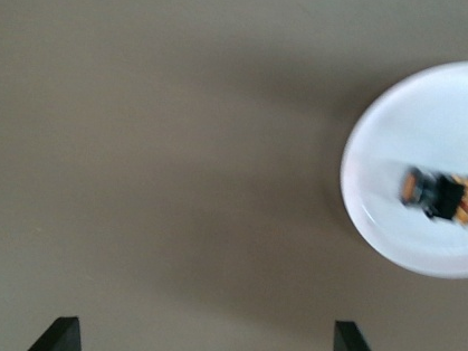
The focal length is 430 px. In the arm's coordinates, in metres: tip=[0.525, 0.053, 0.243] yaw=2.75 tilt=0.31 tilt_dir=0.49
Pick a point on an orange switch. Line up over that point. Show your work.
Orange switch: pixel (449, 198)
Spot straight below the gripper: (278, 146)
Offset right in the picture ≈ 0.141 m
Offset up in the picture ≈ -0.028 m
Picture right, in the arm's axes = (cos(yaw), sin(yaw)) = (cos(2.75), sin(2.75)) = (-0.924, 0.382)
Picture up, in the arm's axes = (-sin(yaw), cos(yaw)) = (-0.382, -0.924)
Move = offset right * picture right + offset up * picture up = 0.141 * (-0.924, 0.382) + (-0.028) * (-0.382, -0.924) = (-0.120, 0.080) m
New position = tip + move = (0.525, 0.053) + (-0.120, 0.080) = (0.405, 0.133) m
Length of the move = sqrt((-0.120)^2 + 0.080^2) = 0.144 m
Already lined up (within 0.02 m)? 0.144 >= 0.02, so no
